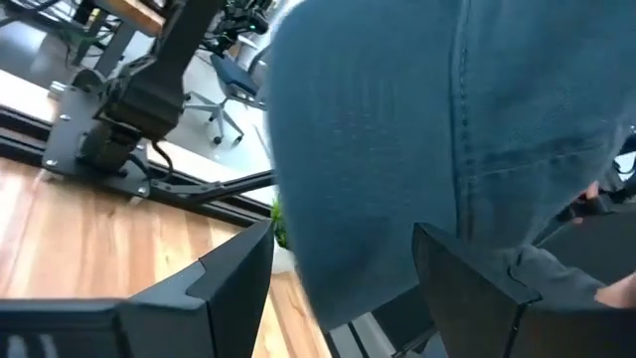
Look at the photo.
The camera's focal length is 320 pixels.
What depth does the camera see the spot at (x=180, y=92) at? roughly 16.0 inches
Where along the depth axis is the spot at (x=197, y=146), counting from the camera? roughly 104.4 inches
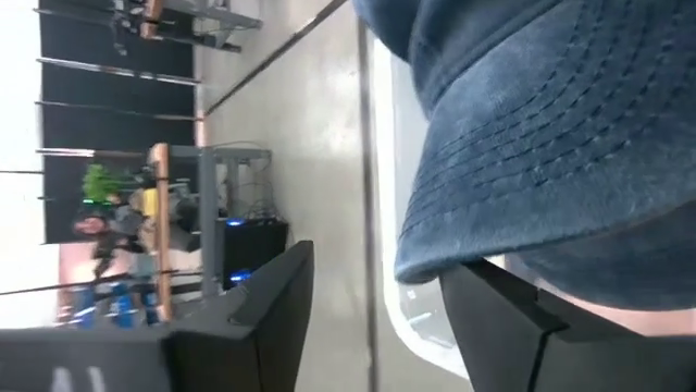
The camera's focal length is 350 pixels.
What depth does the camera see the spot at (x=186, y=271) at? roughly 112.3 inches
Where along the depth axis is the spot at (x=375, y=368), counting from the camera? roughly 73.4 inches
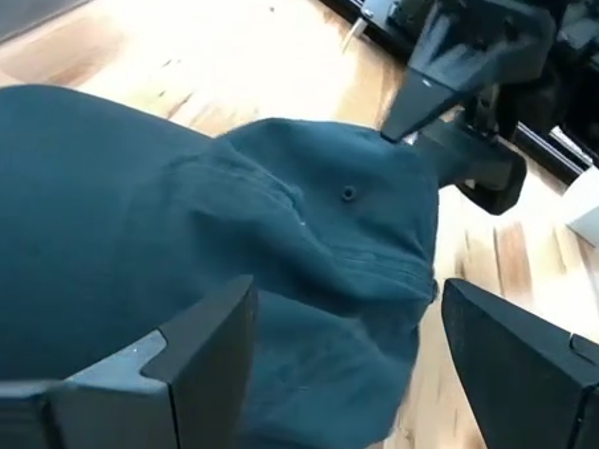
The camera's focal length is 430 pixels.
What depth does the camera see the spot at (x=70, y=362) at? roughly 5.8 inches
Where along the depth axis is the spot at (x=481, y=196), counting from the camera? roughly 11.4 inches
